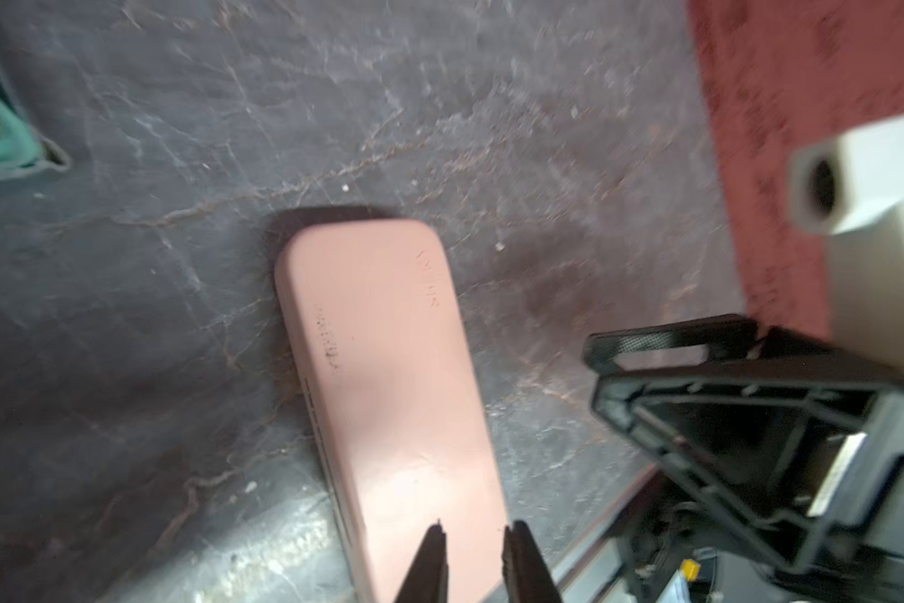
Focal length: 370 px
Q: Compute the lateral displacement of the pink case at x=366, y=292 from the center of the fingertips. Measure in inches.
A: 1.7 inches to the left
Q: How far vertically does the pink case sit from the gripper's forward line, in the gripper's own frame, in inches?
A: 1.3 inches up
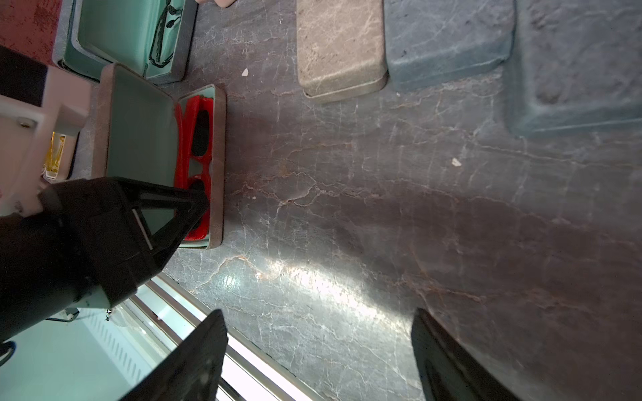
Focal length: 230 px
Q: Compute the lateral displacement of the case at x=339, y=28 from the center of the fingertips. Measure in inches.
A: 0.6 inches to the right
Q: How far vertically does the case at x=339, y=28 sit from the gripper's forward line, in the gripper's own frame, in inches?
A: 4.6 inches up
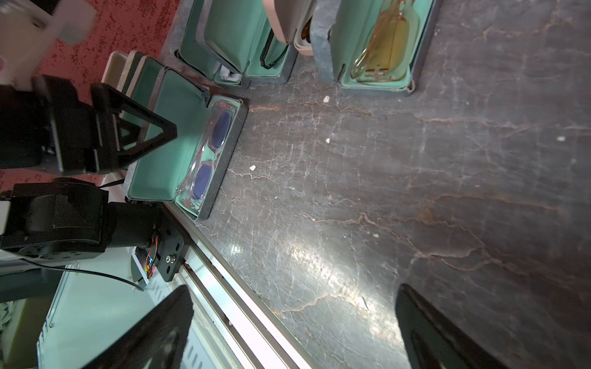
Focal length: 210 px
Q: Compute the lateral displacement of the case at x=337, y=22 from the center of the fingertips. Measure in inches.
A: 1.2 inches to the right
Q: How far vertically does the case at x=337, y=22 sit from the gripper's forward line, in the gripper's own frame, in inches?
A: 4.6 inches up
